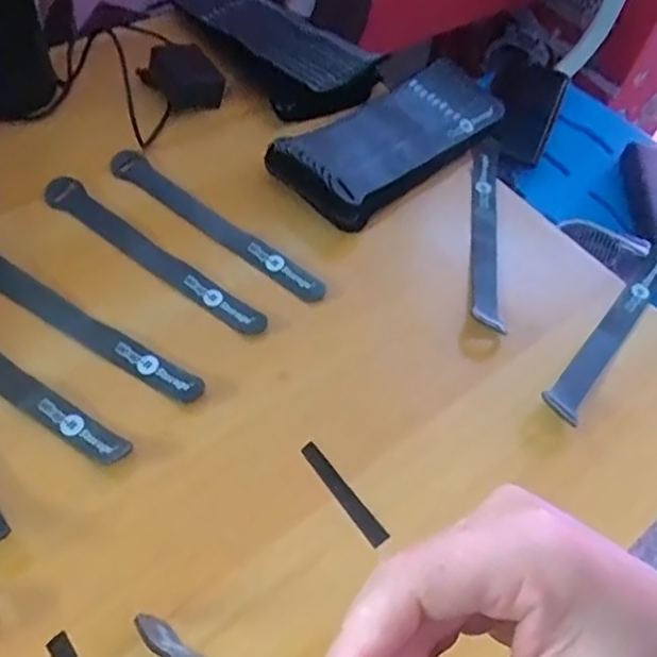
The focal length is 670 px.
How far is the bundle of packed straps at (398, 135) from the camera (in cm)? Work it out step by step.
Edge pixels: (299, 196), (466, 74)
Physical span ≈ 17.0 cm
Apparent span = sqrt((466 - 299)^2 + (196 - 74)^2) = 207 px
Depth = focal length * physical span / apparent span = 670 * 17.0 / 207 = 55.0 cm
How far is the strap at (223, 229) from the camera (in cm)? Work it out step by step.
Edge pixels: (114, 155), (325, 295)
Physical span ≈ 18.7 cm
Apparent span = sqrt((325 - 114)^2 + (295 - 155)^2) = 253 px
Depth = focal length * physical span / apparent span = 670 * 18.7 / 253 = 49.5 cm
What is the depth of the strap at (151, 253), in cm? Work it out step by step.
Edge pixels: (49, 183), (266, 328)
Physical span ≈ 18.5 cm
Apparent span = sqrt((266 - 49)^2 + (328 - 183)^2) = 261 px
Depth = focal length * physical span / apparent span = 670 * 18.5 / 261 = 47.5 cm
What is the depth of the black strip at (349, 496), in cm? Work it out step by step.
Edge pixels: (303, 446), (383, 543)
Physical span ≈ 7.1 cm
Apparent span = sqrt((383 - 303)^2 + (543 - 446)^2) = 126 px
Depth = focal length * physical span / apparent span = 670 * 7.1 / 126 = 37.8 cm
